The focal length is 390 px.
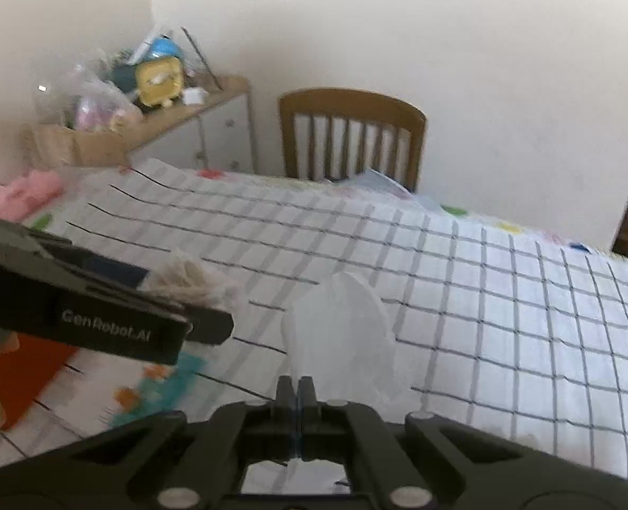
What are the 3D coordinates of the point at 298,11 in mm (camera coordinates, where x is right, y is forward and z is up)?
(-36, 1011, 726)

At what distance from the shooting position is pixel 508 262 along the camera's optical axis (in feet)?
1.396

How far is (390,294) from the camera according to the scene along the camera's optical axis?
38.2 cm

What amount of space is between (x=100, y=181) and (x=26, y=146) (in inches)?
15.05

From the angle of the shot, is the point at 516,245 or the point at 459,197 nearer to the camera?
the point at 516,245

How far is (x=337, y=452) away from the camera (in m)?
0.090

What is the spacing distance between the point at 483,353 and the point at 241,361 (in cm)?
20.9

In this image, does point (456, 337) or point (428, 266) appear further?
point (428, 266)

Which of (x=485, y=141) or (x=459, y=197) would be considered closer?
(x=485, y=141)

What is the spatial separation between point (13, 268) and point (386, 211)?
45.8 centimetres

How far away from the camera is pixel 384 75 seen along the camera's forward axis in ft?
3.463

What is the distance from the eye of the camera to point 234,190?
572 mm

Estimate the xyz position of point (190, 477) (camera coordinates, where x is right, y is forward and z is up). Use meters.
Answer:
(-0.021, 0.058, -0.038)

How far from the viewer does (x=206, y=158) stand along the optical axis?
3.339 ft

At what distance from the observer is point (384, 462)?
66 mm

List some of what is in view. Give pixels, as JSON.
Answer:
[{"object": "white tissue", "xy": [342, 324]}]

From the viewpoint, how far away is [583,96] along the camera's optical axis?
0.879 meters

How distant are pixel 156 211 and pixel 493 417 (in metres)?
0.486
